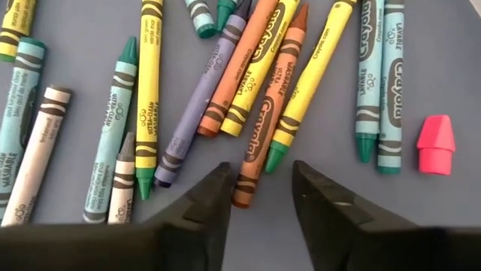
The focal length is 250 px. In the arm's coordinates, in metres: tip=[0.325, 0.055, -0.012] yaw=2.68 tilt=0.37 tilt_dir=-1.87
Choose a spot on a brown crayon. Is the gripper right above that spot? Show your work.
Brown crayon: pixel (264, 128)
Where the gripper would land: (264, 175)
Gap right in the image ≈ 0.000 m
Gap up in the image ≈ 0.021 m
Image right, in the arm's axes = (cos(yaw), sin(yaw)) = (cos(2.68), sin(2.68)) = (-0.895, 0.445)
Image up, in the arm's axes = (-sin(yaw), cos(yaw)) = (-0.445, -0.895)
Move = gap right · image right + gap up · image up = 0.000 · (-0.895, 0.445) + 0.021 · (-0.445, -0.895) = (-0.009, -0.019) m
New position = tip + move = (0.325, 0.055) + (-0.009, -0.019) = (0.316, 0.036) m
Length of the move = √((-0.009)² + (-0.019)²) = 0.021 m
Lined up (within 0.02 m)? 0.021 ≥ 0.02, so no
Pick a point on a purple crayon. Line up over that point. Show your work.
Purple crayon: pixel (174, 154)
Where the gripper would land: (264, 175)
Gap right in the image ≈ -0.038 m
Gap up in the image ≈ 0.010 m
Image right, in the arm's axes = (cos(yaw), sin(yaw)) = (cos(2.68), sin(2.68)) = (-0.895, 0.445)
Image up, in the arm's axes = (-sin(yaw), cos(yaw)) = (-0.445, -0.895)
Move = gap right · image right + gap up · image up = -0.038 · (-0.895, 0.445) + 0.010 · (-0.445, -0.895) = (0.030, -0.026) m
New position = tip + move = (0.325, 0.055) + (0.030, -0.026) = (0.355, 0.029) m
Length of the move = √(0.030² + (-0.026)²) = 0.040 m
Lined up before moving (within 0.02 m)? 0.040 ≥ 0.02, so no
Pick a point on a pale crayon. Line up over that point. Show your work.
Pale crayon: pixel (54, 106)
Where the gripper would land: (264, 175)
Gap right in the image ≈ -0.091 m
Gap up in the image ≈ 0.030 m
Image right, in the arm's axes = (cos(yaw), sin(yaw)) = (cos(2.68), sin(2.68)) = (-0.895, 0.445)
Image up, in the arm's axes = (-sin(yaw), cos(yaw)) = (-0.445, -0.895)
Move = gap right · image right + gap up · image up = -0.091 · (-0.895, 0.445) + 0.030 · (-0.445, -0.895) = (0.068, -0.067) m
New position = tip + move = (0.325, 0.055) + (0.068, -0.067) = (0.393, -0.012) m
Length of the move = √(0.068² + (-0.067)²) = 0.095 m
Lined up before moving (within 0.02 m)? 0.095 ≥ 0.02, so no
